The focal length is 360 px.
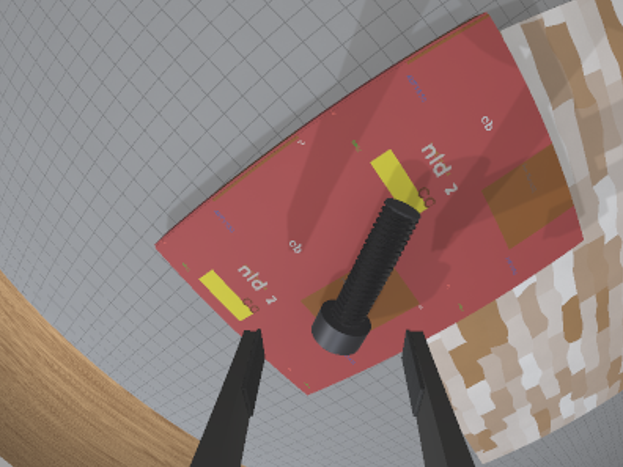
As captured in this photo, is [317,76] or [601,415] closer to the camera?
[317,76]

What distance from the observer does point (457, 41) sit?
11.6 cm

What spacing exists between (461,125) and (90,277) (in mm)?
221

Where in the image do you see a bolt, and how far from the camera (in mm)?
[365, 280], 140 mm

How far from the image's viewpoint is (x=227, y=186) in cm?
14.8

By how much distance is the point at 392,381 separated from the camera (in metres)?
0.214

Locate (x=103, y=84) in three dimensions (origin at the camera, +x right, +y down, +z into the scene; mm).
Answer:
(-103, -72, 144)

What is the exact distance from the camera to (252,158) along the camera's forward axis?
0.157 metres

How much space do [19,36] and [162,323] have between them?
0.193 m

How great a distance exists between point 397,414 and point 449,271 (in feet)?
0.439

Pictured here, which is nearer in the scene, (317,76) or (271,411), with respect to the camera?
(317,76)

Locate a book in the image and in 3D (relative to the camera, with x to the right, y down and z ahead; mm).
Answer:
(335, 181), at (10, -21, 144)

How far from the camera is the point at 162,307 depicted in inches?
7.79

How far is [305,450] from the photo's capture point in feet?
0.840

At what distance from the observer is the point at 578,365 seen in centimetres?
20.5

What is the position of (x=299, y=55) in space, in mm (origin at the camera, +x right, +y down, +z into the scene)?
(-6, -74, 137)

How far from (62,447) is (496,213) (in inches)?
106.56

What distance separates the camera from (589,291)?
0.579 feet
